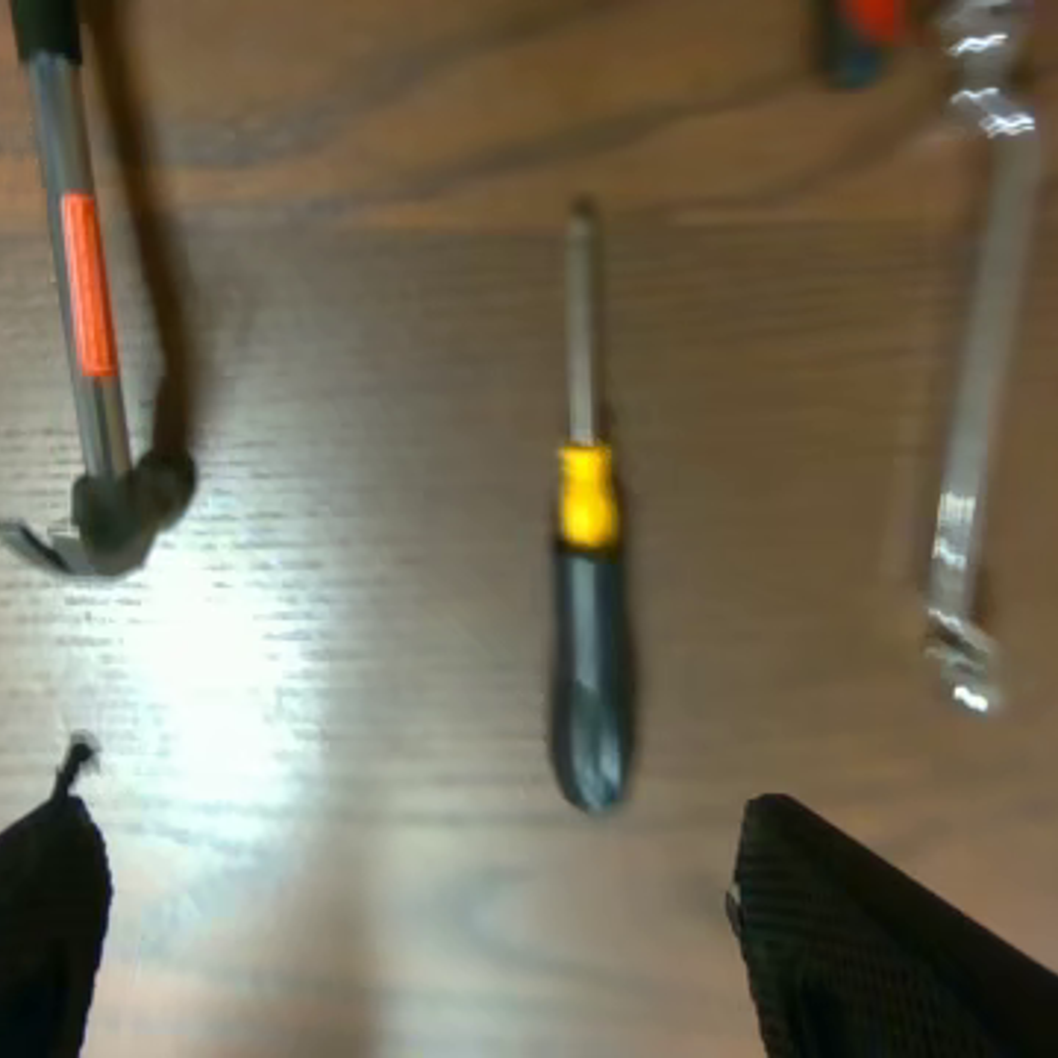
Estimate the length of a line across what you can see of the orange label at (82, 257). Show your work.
Physical size ≈ 3.6 cm
Edge pixels: (74, 191), (99, 378)
Size in pixels = √((99 − 74)² + (378 − 191)²) = 189 px
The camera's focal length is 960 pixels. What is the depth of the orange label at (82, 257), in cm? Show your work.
Depth = focal length × physical size ÷ size in pixels = 960 × 3.6 ÷ 189 = 18.3 cm
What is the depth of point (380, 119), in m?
0.20
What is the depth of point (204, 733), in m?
0.26
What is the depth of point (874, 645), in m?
0.24
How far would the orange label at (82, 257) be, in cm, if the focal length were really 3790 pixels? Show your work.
Depth = focal length × physical size ÷ size in pixels = 3790 × 3.6 ÷ 189 = 72.2 cm
